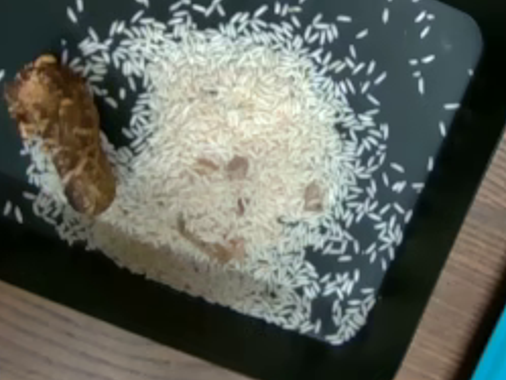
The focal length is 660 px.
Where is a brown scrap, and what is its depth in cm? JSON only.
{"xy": [49, 98], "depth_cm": 27.0}
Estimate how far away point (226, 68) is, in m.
0.291
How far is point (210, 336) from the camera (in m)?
0.288
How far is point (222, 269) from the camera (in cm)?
30.0
